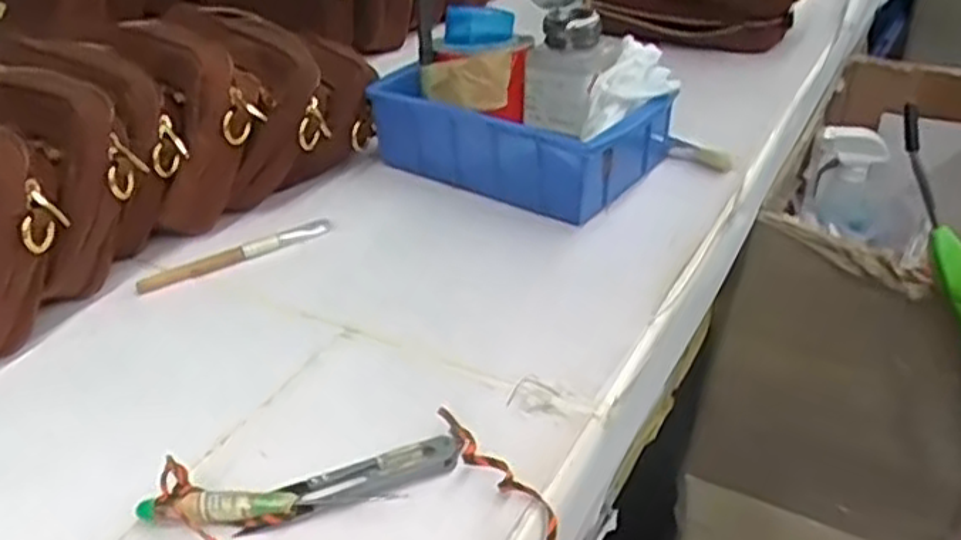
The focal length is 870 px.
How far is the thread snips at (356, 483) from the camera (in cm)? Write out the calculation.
Endpoints: (297, 501), (460, 448)
Real size ≈ 7.7 cm
Size in the image = √((460 − 297)² + (501 − 448)²) = 171 px
Depth = focal length × real size / size in the image = 870 × 7.7 / 171 = 39.2 cm
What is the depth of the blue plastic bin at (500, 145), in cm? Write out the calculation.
Endpoints: (374, 120), (668, 155)
Real size ≈ 21.8 cm
Size in the image = √((668 − 374)² + (155 − 120)²) = 296 px
Depth = focal length × real size / size in the image = 870 × 21.8 / 296 = 64.1 cm
